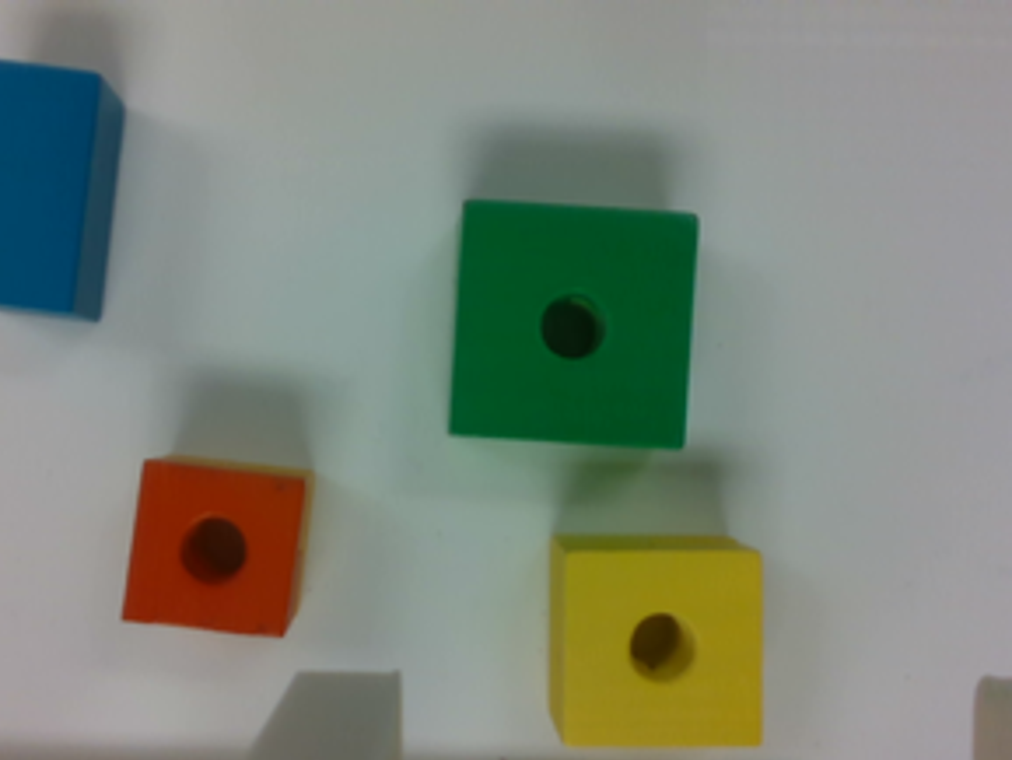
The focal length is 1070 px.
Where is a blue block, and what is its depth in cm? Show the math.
Pixel: (50, 120)
Edge pixels: (28, 307), (56, 67)
Size in the image = sqrt((56 - 28)^2 + (307 - 67)^2) = 242 px
Real size: about 5.8 cm
Depth = focal length * real size / size in the image = 1070 * 5.8 / 242 = 25.6 cm
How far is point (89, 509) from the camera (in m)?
0.288
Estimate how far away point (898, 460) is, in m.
0.297
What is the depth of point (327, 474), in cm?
29.1
